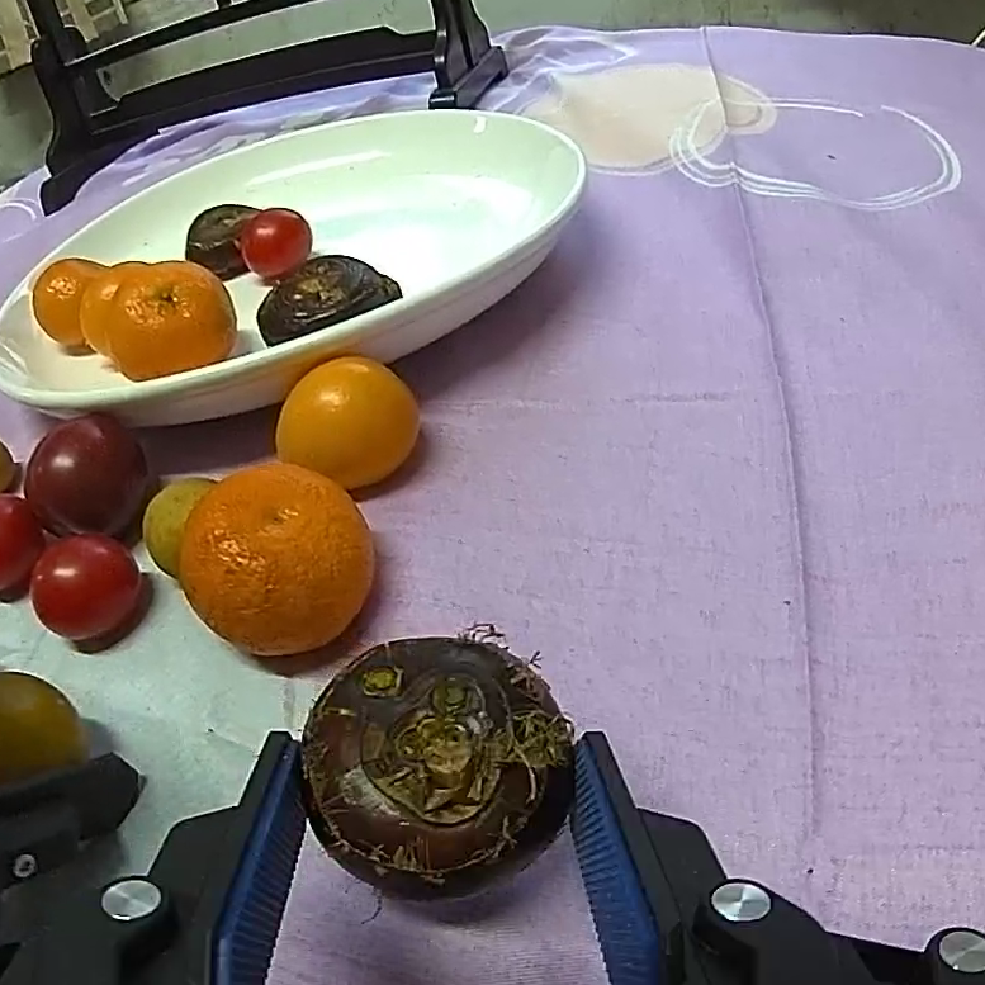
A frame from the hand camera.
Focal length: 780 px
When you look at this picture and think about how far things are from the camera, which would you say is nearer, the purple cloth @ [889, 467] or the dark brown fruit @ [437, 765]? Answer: It's the dark brown fruit.
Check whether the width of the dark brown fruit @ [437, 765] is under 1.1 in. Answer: nope
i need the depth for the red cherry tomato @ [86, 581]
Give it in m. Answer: I'd estimate 0.186 m.
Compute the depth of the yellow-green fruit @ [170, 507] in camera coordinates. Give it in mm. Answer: It's about 192 mm away.
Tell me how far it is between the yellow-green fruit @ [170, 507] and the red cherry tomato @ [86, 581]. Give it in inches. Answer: 1.1 in
